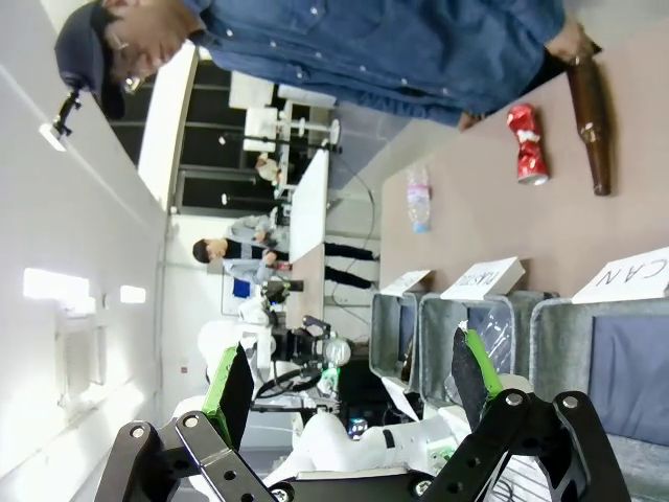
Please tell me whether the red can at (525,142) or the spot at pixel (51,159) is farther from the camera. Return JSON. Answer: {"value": "spot at pixel (51,159)"}
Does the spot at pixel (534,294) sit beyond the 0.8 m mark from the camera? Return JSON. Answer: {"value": false}
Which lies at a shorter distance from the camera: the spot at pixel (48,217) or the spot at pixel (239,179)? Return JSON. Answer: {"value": "spot at pixel (48,217)"}
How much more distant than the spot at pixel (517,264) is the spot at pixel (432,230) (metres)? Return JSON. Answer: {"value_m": 0.33}
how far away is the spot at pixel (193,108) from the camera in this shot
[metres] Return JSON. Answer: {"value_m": 5.11}
